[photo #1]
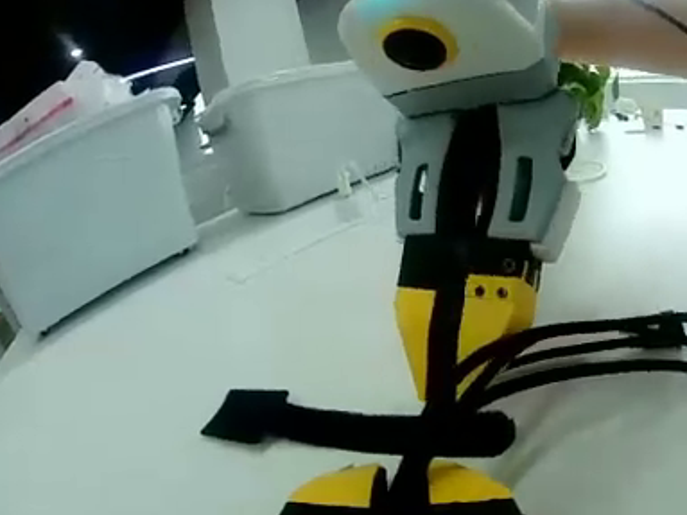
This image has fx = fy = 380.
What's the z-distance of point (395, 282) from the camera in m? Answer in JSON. {"answer_m": 0.271}
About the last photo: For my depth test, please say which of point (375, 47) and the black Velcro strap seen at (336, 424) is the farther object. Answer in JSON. {"answer": "black Velcro strap seen at (336, 424)"}
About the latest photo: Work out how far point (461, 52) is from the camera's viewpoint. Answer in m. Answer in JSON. {"answer_m": 0.115}
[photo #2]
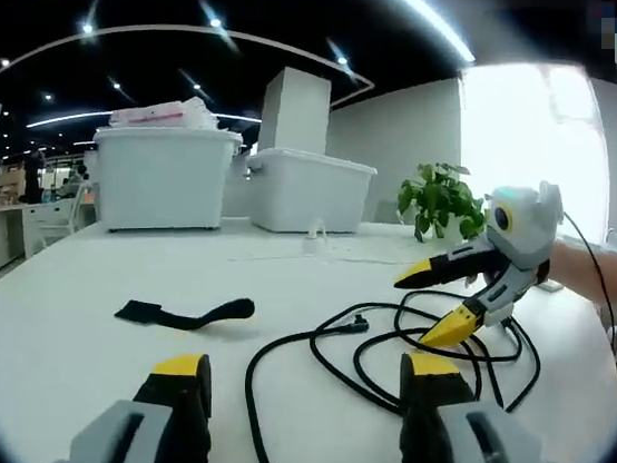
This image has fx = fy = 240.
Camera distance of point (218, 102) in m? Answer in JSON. {"answer_m": 4.010}
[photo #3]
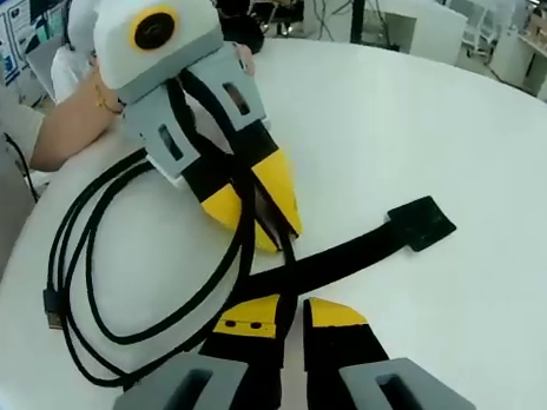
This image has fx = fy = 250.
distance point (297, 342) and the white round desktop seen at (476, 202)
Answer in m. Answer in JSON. {"answer_m": 0.170}
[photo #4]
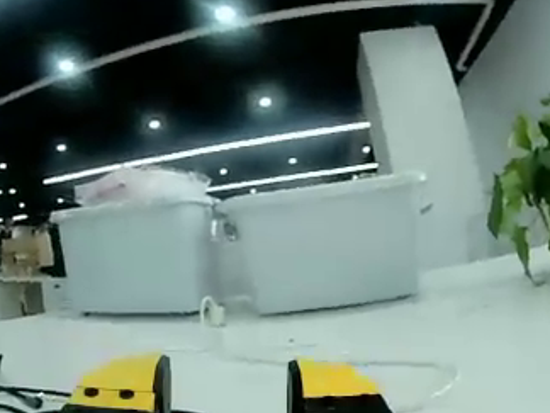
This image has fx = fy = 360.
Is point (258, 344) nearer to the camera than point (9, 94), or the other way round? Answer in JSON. {"answer": "point (258, 344)"}
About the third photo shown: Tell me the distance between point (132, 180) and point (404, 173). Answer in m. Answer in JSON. {"answer_m": 0.229}
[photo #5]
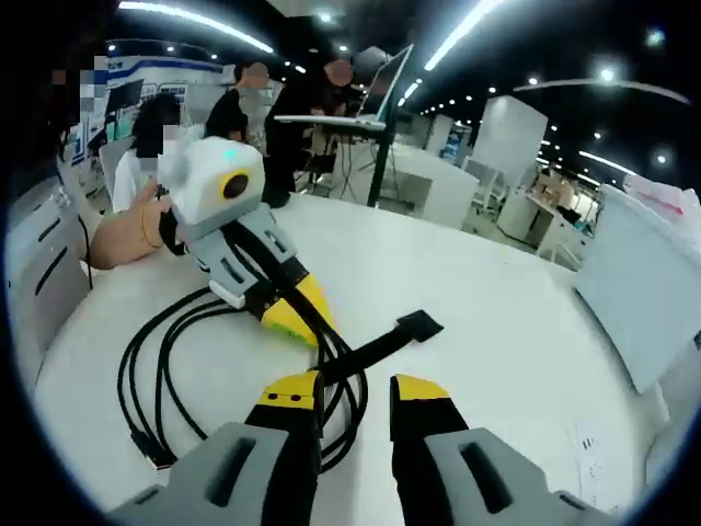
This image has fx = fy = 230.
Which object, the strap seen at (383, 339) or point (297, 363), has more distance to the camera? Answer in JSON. {"answer": "strap seen at (383, 339)"}
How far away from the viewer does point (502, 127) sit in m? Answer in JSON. {"answer_m": 3.385}
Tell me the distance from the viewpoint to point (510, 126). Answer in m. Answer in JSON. {"answer_m": 3.312}
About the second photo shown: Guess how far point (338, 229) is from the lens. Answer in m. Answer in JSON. {"answer_m": 0.790}
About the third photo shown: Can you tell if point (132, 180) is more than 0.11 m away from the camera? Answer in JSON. {"answer": true}
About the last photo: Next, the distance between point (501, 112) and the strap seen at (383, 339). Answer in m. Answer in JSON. {"answer_m": 5.194}
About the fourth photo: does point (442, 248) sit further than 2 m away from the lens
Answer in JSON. {"answer": true}
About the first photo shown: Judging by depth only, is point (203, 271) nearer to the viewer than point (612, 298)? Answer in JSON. {"answer": false}
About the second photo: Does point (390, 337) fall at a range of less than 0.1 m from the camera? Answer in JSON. {"answer": false}
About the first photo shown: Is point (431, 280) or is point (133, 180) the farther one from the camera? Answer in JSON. {"answer": "point (133, 180)"}
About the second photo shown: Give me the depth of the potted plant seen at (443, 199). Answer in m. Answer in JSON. {"answer_m": 0.742}
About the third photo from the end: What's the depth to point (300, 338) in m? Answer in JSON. {"answer_m": 0.117}
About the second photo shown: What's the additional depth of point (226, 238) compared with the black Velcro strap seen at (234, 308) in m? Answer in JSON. {"answer_m": 0.357}
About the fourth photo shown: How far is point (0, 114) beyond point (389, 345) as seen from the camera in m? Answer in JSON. {"answer_m": 3.275}
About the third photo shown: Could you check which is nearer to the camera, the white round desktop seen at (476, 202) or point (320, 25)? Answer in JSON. {"answer": "white round desktop seen at (476, 202)"}
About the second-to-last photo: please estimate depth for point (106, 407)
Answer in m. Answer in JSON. {"answer_m": 0.069}
